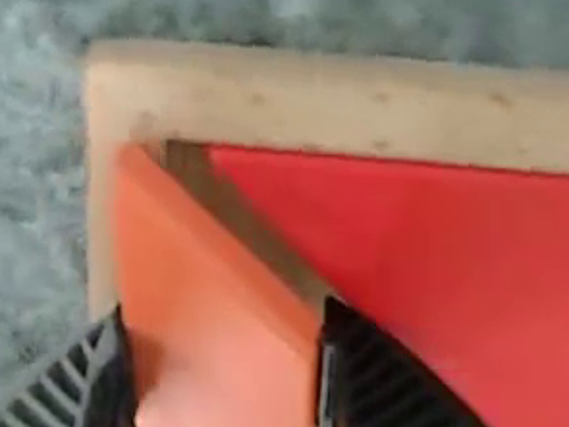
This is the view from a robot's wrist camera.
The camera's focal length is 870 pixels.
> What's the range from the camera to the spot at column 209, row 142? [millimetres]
107
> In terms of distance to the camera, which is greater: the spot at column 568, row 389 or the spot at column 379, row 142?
spot at column 568, row 389
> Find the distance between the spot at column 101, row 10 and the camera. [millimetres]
107
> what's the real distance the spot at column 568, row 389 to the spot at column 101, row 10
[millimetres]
83
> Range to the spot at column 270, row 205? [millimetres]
112
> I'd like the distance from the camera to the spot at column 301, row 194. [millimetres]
111
